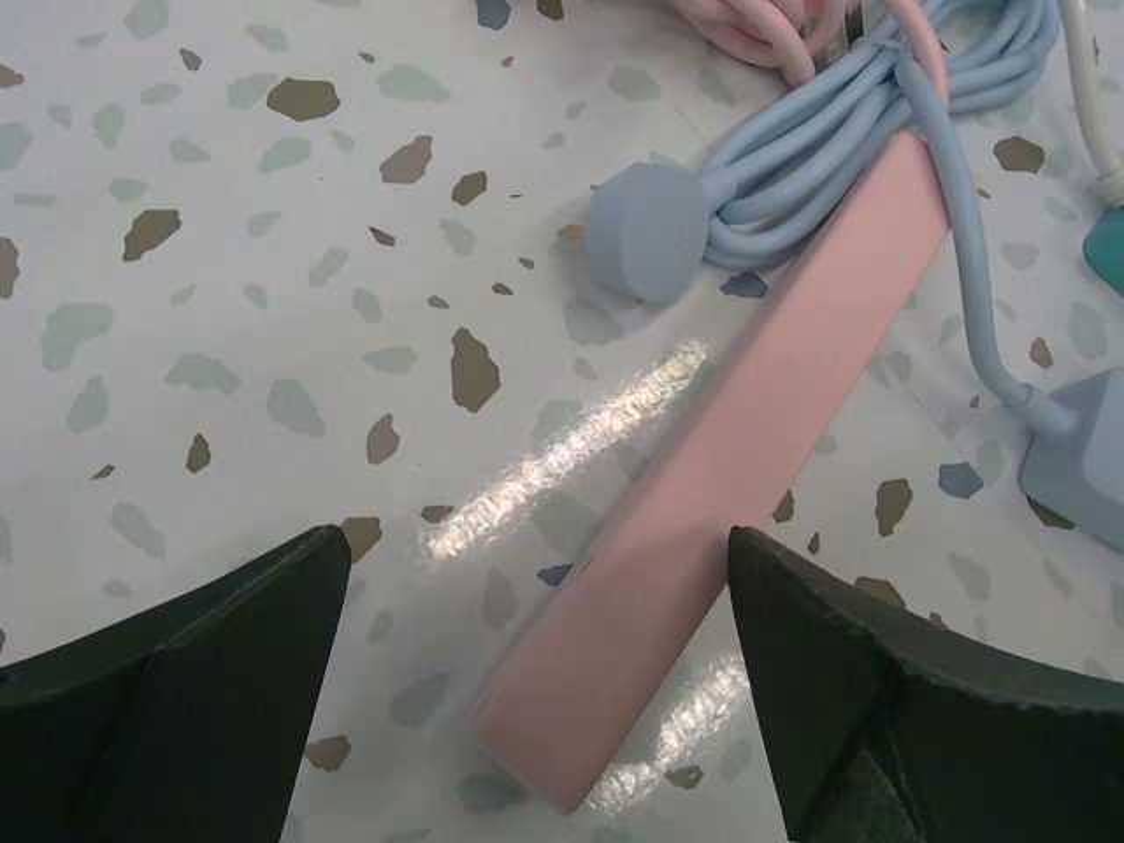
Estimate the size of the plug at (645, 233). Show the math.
Actual size ≈ 3.5 cm
Edge pixels: (639, 297), (653, 164)
Apparent size = √((653 − 639)² + (297 − 164)²) = 134 px
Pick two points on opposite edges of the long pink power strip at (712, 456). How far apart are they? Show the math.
Actual size ≈ 2.9 cm
Edge pixels: (674, 431), (778, 500)
Apparent size = √((778 − 674)² + (500 − 431)²) = 125 px
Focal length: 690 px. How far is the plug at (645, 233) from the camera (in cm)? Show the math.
Distance from the camera = focal length × actual size ÷ apparent size = 690 × 3.5 ÷ 134 = 18.0 cm
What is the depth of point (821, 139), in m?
0.214
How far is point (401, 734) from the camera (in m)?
0.174
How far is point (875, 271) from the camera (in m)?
0.179
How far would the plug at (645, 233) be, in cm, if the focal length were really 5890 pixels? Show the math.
Distance from the camera = focal length × actual size ÷ apparent size = 5890 × 3.5 ÷ 134 = 153.8 cm
